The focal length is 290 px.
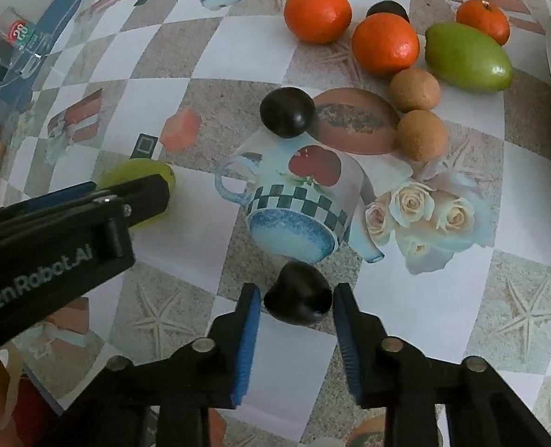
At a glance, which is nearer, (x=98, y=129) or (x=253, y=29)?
(x=253, y=29)

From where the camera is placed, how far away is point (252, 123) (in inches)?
6.18

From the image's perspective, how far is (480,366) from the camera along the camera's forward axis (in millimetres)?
55

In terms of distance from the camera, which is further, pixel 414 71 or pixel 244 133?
pixel 244 133

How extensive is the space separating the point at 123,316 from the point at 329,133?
6.67 inches

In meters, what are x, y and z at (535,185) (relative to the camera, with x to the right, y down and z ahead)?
(0.145, -0.021, 0.110)

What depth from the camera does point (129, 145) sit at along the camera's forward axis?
181 millimetres

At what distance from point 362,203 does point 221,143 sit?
8.7 centimetres

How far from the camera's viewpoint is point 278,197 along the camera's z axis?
0.15 m

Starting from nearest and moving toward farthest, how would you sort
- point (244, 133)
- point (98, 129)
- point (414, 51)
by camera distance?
point (414, 51) → point (244, 133) → point (98, 129)

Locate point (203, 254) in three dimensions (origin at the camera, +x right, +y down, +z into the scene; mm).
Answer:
(-40, 17, 154)

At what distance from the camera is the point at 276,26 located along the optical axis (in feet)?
0.54

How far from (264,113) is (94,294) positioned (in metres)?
0.17

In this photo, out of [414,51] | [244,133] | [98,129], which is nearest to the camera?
[414,51]

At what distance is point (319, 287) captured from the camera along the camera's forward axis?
0.376ft

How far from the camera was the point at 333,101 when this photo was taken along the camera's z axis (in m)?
0.15

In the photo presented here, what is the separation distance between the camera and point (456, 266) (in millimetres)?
120

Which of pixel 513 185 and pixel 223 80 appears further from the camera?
pixel 223 80

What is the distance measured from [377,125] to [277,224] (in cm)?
7.5

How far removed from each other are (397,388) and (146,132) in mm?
199

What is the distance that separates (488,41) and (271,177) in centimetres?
14.4

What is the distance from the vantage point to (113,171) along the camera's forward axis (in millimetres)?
142

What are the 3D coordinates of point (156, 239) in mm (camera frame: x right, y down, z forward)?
(-72, 10, 164)
